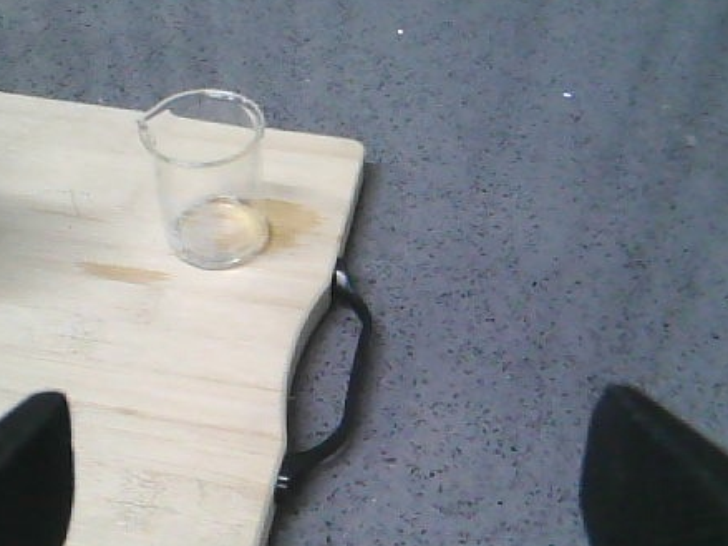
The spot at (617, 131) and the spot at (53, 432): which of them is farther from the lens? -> the spot at (617, 131)
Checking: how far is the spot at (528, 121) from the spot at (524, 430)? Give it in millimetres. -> approximately 204 millimetres
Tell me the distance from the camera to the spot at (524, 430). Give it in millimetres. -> approximately 318 millimetres
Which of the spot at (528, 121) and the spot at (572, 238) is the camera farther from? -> the spot at (528, 121)
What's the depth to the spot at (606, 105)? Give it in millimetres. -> approximately 471 millimetres
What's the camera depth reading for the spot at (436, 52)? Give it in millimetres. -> approximately 506 millimetres
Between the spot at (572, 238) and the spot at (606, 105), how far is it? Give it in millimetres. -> approximately 119 millimetres
